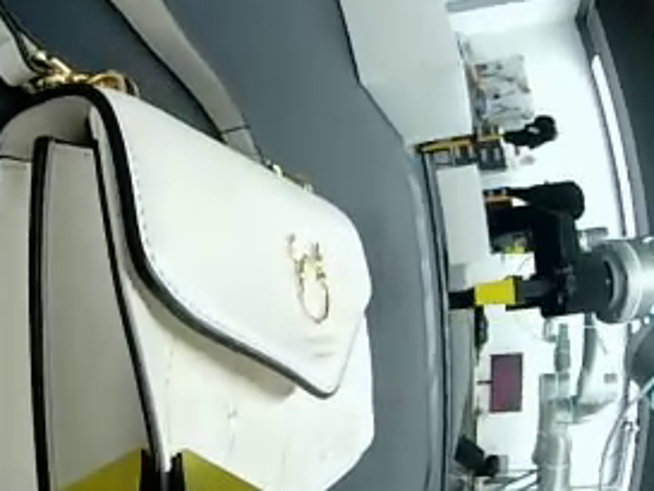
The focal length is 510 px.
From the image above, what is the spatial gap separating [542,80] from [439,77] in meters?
5.421

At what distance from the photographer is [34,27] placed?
148 millimetres

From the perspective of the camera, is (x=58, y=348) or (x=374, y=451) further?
(x=374, y=451)

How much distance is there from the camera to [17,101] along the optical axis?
13.8cm

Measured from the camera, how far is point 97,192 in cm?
11.4

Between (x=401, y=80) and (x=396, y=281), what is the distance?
26.8cm

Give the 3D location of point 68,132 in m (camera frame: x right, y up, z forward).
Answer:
(-0.066, 0.031, 0.119)

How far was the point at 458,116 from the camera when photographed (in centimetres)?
82.0

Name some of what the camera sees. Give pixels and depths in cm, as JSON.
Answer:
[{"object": "bag", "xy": [188, 329], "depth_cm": 12.0}, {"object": "handle", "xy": [142, 8], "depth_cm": 20.2}]

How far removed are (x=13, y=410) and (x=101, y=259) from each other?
0.158 feet

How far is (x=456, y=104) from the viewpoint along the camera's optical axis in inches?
29.89

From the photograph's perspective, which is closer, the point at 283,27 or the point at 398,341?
the point at 283,27

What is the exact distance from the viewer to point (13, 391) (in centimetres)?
10.8

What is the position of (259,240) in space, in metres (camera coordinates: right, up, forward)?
(-0.020, 0.001, 0.150)

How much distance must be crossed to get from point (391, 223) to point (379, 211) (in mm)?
79

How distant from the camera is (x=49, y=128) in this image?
0.119 metres

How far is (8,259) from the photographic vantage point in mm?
114

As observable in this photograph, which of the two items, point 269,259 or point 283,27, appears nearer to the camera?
point 269,259
